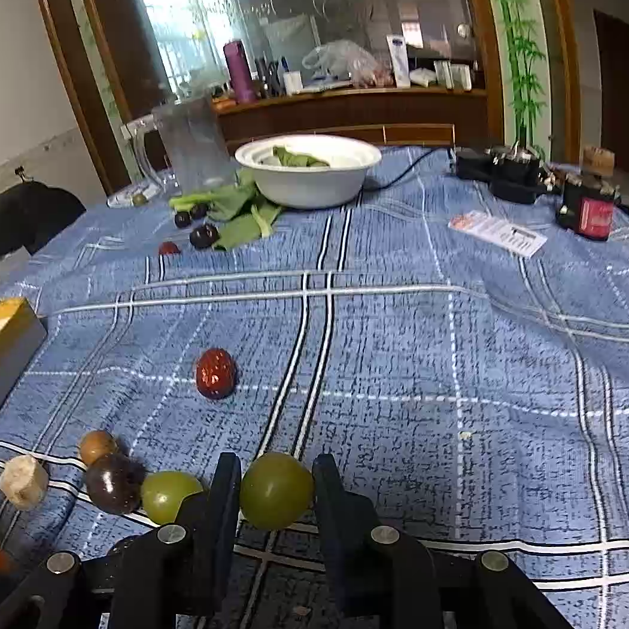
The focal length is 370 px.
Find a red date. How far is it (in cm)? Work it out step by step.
Pixel: (215, 373)
Opposite edges: (216, 348), (216, 400)
Apparent span = 400 - 348 = 52 px
Physical span ≈ 2.9 cm
Distance from the camera = focal length · physical span / apparent span = 370 · 2.9 / 52 = 20.6 cm
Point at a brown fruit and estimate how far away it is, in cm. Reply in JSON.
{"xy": [97, 446], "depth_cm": 16.3}
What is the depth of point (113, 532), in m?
0.147
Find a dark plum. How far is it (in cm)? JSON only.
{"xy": [112, 482], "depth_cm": 14.5}
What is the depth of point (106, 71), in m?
0.919
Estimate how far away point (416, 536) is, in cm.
12.1
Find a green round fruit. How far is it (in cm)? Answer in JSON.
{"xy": [276, 503], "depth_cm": 11.8}
